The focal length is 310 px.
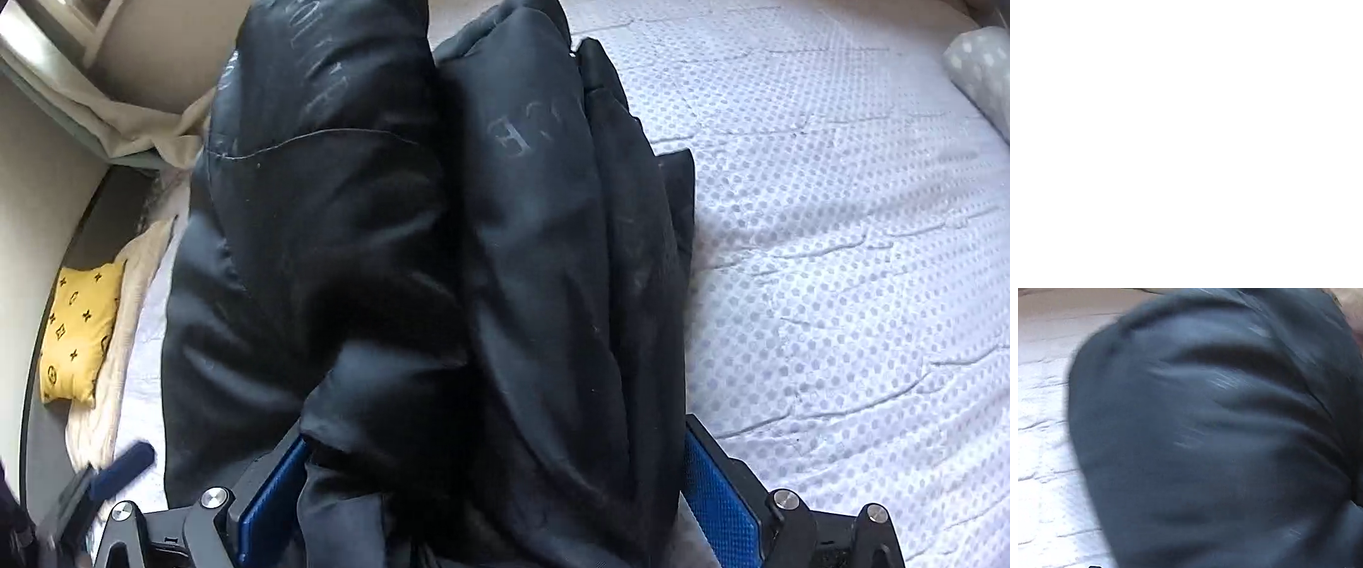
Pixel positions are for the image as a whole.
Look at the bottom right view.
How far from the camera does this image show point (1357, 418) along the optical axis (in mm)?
202

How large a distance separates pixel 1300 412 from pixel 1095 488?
0.495ft

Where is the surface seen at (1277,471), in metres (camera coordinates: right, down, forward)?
(0.048, 0.023, 0.163)

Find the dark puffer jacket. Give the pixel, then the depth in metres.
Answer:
(1230, 473), 0.166 metres

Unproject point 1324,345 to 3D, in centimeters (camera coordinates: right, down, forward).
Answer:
(10.0, -6.8, 21.5)

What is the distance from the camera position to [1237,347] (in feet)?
0.683

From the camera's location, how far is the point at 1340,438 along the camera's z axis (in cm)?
19.2

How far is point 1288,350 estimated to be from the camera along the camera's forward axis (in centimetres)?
20.9

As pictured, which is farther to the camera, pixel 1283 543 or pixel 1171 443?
pixel 1171 443

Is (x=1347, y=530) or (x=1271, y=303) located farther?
(x=1271, y=303)

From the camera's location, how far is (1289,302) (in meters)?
0.231

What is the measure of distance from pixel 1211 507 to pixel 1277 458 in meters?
0.046

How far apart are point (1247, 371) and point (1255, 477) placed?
0.077 m

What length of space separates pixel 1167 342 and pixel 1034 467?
0.193m

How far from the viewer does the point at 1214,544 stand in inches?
5.92

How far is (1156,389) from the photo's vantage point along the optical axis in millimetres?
214

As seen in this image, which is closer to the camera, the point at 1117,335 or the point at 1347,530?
the point at 1347,530

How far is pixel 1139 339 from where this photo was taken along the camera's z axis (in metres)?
0.252
